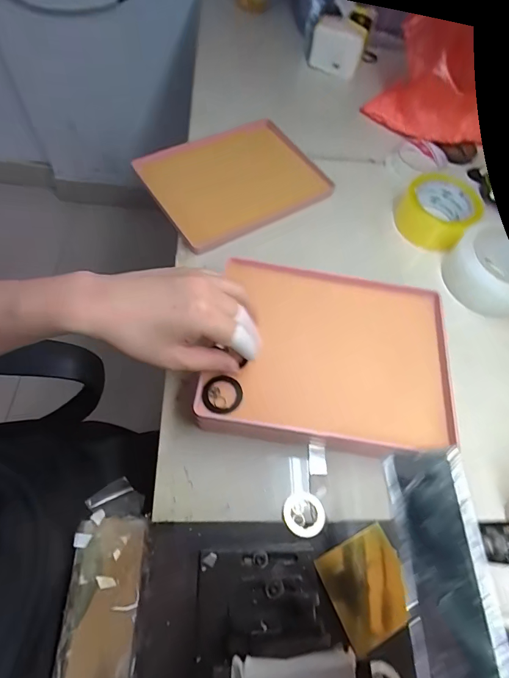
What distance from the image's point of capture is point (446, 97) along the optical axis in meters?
0.573

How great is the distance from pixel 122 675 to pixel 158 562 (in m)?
0.076

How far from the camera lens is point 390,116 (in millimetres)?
645

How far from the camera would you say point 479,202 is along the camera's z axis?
1.673ft

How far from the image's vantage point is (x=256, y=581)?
1.016ft

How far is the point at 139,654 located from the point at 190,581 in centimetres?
6.0

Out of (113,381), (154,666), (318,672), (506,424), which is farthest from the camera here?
(113,381)

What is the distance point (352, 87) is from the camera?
0.730 m

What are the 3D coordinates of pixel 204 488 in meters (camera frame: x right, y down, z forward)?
(-0.048, 0.144, 0.354)

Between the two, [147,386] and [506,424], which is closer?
[506,424]

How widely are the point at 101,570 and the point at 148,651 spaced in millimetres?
71

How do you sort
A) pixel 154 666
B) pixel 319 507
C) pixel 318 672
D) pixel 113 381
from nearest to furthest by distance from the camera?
pixel 318 672 → pixel 154 666 → pixel 319 507 → pixel 113 381

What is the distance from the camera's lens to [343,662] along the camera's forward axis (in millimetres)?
238

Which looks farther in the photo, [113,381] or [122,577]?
[113,381]

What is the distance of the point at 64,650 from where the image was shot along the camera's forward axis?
0.284 metres

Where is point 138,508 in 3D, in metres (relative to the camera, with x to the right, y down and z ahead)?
(-0.107, 0.157, 0.340)

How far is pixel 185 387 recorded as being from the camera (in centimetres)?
39.2

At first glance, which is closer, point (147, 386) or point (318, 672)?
point (318, 672)

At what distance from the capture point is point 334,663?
9.33 inches

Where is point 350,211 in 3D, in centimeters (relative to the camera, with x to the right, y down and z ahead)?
(14.5, -19.3, 55.8)

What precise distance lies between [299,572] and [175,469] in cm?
14.3

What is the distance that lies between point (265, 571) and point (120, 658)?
0.127 meters

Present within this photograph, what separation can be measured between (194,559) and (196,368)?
0.165 m
